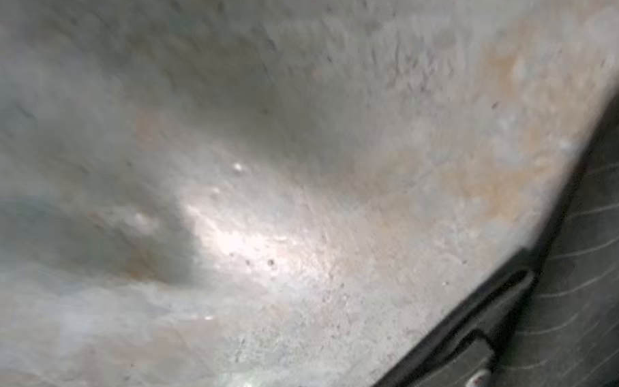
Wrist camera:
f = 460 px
Input: Length of the straight line joining the spot at pixel column 148, row 100 and the spot at pixel column 432, row 297 in cm? Digits only.
Output: 10.3
Input: Length of the straight line joining the spot at pixel column 477, row 302 and the spot at pixel column 163, row 56 in cm? Digits only.
Output: 12.3
Input: Length of the straight line joining the spot at pixel column 536, row 200 and the spot at pixel column 24, row 190 in cm? Digits only.
Output: 13.9
Input: Guess how far the spot at pixel column 613, row 133 is from the lens. (in cm) Digits only.
Output: 13.2
Input: What's the depth of the spot at pixel column 163, row 56 in this frame in cm? Digits only.
Output: 9.2
Input: distance camera the spot at pixel column 536, row 200
(in cm) Digits only.
Output: 14.5
Input: Is the spot at pixel column 432, row 297 nearer the camera than the spot at pixel column 148, row 100, or is it the reverse?
Output: spot at pixel column 148, row 100
